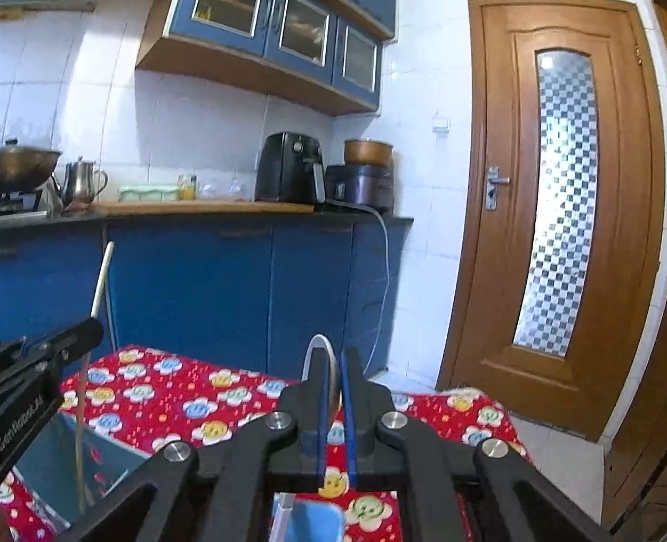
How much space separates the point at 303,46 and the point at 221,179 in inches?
25.18

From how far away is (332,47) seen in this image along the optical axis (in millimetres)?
1164

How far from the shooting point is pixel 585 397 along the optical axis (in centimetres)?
98.9

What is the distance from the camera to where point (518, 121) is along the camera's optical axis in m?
1.089

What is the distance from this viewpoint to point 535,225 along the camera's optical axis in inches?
44.08

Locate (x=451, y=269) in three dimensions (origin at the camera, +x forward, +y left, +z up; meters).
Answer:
(1.378, -0.521, 0.006)

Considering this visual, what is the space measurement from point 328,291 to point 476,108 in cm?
100.2

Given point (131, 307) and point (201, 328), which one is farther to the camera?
point (201, 328)

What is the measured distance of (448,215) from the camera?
1360 millimetres

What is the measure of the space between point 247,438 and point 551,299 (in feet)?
4.496

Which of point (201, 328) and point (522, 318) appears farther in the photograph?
point (522, 318)

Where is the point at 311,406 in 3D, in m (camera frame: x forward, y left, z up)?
(0.085, 0.006, -0.037)

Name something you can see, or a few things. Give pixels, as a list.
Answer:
- white spoon [333, 364]

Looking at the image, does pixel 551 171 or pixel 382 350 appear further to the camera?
pixel 382 350

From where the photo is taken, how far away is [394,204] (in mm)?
1520

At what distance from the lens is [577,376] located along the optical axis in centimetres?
102.2

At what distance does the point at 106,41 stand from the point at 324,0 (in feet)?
2.926

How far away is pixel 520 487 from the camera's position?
0.169 feet
